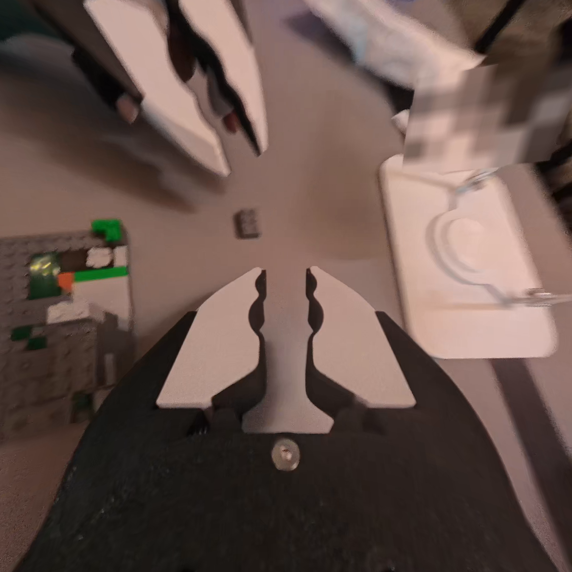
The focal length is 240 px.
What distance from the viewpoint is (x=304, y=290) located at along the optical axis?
0.678ft

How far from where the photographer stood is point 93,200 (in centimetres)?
19.2

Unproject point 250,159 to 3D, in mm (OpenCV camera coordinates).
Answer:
(-36, -126, 239)

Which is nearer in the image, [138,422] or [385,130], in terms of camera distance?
[138,422]

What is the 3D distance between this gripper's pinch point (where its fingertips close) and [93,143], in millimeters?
213

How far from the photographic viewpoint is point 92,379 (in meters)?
0.113

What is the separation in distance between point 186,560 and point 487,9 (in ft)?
13.041

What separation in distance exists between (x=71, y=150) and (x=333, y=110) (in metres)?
0.269

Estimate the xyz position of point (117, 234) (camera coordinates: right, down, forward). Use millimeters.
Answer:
(-119, -36, 169)

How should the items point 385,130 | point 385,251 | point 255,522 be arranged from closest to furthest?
1. point 255,522
2. point 385,251
3. point 385,130

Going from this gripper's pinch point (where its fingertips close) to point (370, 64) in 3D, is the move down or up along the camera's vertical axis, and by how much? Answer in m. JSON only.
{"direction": "up", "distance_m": 0.285}

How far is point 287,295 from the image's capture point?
0.202 meters

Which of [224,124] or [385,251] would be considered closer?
[224,124]

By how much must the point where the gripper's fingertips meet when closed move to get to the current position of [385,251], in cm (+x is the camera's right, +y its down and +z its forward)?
(9.9, -2.6, 9.4)

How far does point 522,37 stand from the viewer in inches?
88.14

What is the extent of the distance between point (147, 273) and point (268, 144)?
176 millimetres

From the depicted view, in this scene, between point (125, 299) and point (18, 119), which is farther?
point (18, 119)

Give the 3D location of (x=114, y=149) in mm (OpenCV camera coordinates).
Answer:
(-150, -120, 211)

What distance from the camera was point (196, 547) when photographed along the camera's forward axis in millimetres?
38

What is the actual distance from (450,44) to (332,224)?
0.441 m

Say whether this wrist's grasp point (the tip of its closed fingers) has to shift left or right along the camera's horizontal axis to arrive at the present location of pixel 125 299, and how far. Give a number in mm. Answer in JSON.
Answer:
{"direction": "left", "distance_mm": 112}

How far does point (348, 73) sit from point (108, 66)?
31.2 cm

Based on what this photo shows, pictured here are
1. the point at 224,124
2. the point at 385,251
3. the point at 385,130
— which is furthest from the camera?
the point at 385,130

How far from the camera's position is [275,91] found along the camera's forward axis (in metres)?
0.276

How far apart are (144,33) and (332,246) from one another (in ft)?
0.592

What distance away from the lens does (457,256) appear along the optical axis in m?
0.240

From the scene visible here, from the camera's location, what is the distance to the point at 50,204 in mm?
184
